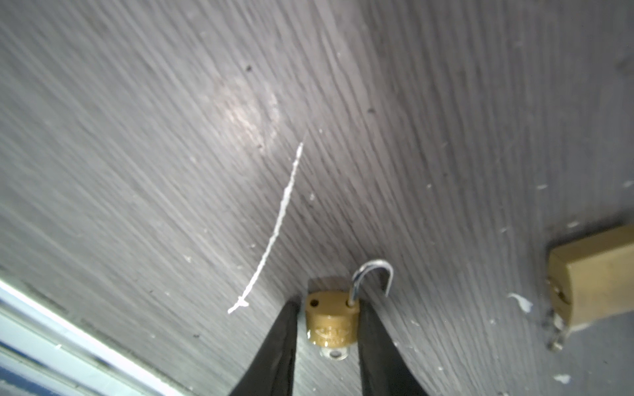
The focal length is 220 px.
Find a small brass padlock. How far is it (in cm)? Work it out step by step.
Location: (333, 307)
Endpoints: (315, 344), (370, 260)
Size in pixels = √((370 − 315)² + (344 − 260)²) = 100 px
Physical size ≈ 3.9 cm
Depth = focal length × physical size ÷ size in pixels = 220 × 3.9 ÷ 100 = 8.6 cm
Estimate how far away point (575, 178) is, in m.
0.07
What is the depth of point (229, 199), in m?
0.07
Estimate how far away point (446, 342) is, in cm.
10.6
